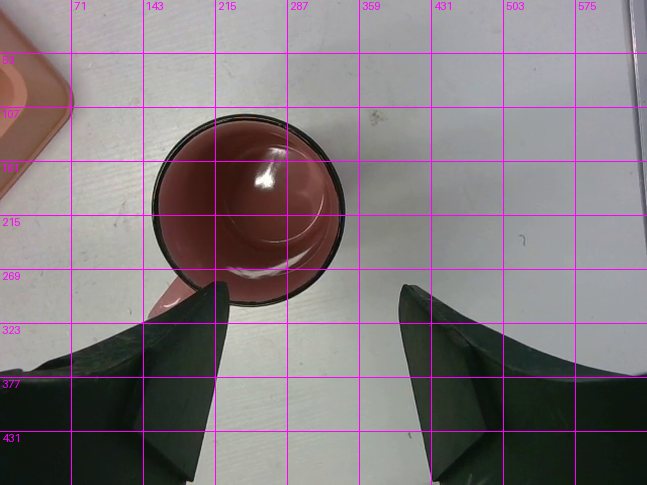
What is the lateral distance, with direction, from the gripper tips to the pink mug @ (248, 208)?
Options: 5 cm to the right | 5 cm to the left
5 cm to the left
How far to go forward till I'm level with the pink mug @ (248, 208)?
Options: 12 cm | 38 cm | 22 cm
12 cm
